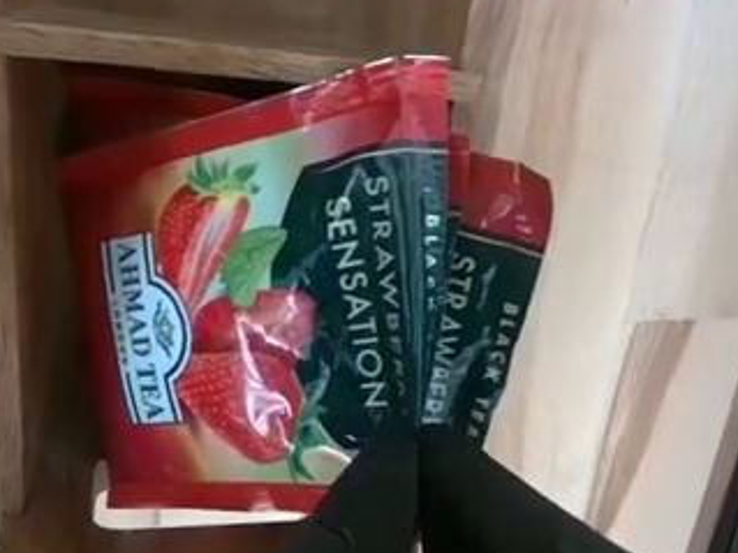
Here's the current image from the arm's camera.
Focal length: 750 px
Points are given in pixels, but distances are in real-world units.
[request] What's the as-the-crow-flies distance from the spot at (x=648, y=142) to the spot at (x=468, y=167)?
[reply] 95 mm.
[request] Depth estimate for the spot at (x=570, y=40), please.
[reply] 171 mm.
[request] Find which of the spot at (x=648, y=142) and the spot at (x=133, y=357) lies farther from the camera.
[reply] The spot at (x=648, y=142).
